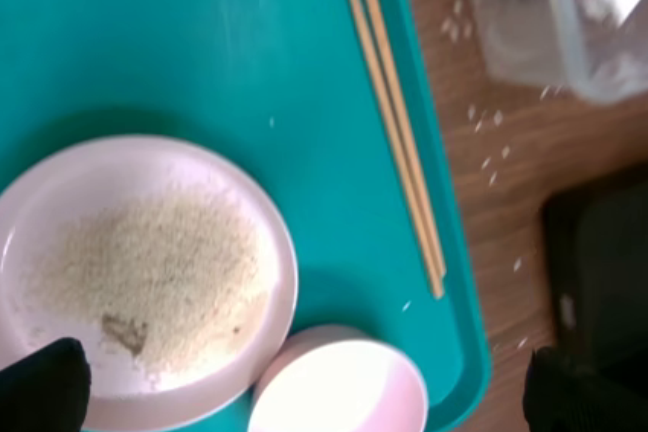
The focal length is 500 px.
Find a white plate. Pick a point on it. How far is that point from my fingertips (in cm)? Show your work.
Where the fingertips would meet: at (303, 366), depth ≈ 9.5 cm
White plate: at (105, 171), depth ≈ 28.1 cm
Forward = object depth - fingertip depth = 28.1 - 9.5 = 18.6 cm
Right of the fingertips ≈ -11.4 cm
Down from the fingertips ≈ -4.5 cm
Distance = sqrt(forward^2 + right^2 + down^2) = sqrt(18.6^2 + (-11.4)^2 + (-4.5)^2) = 22.3 cm
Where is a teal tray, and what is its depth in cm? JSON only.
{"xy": [31, 34], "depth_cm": 26.6}
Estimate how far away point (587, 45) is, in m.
0.352
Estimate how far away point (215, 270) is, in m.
0.311
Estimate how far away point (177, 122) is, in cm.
29.5
